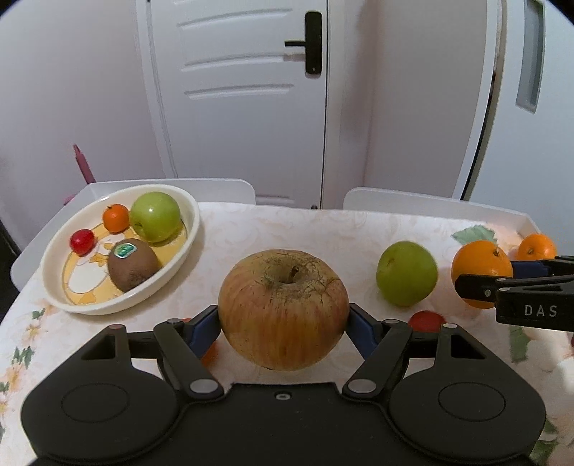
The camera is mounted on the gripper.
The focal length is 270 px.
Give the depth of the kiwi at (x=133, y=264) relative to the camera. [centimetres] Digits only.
20.0

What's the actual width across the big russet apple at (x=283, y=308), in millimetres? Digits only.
65

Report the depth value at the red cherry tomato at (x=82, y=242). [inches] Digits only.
9.7

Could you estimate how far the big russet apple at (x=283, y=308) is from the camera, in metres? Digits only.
0.115

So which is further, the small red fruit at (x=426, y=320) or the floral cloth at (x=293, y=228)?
floral cloth

